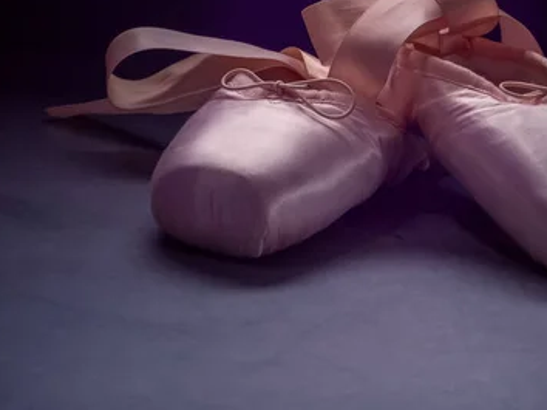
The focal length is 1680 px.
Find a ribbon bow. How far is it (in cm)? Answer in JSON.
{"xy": [291, 90], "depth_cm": 78.2}
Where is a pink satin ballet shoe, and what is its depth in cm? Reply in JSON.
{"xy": [286, 118], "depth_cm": 75.9}
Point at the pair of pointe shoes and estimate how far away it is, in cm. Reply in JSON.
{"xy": [373, 105], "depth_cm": 80.7}
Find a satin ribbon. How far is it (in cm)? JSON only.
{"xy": [413, 16], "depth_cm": 80.5}
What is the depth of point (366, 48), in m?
0.798
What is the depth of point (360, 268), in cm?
72.4
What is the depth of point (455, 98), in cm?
78.2
